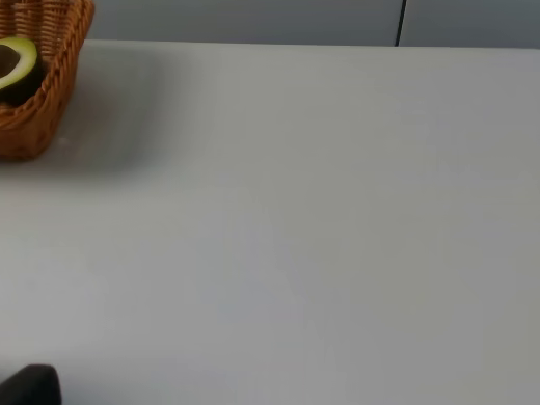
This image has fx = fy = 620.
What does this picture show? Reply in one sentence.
A mostly empty pale tabletop with a brown woven basket holding a halved avocado at the upper left, and a dark gripper tip at the lower left corner.
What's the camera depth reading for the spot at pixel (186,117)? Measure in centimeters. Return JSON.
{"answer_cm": 58.4}
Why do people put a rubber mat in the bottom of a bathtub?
To avoid slipping
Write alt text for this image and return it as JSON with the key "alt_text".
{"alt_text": "A halved avocado in a brown wicker basket at the edge of a bare, light-coloured table"}
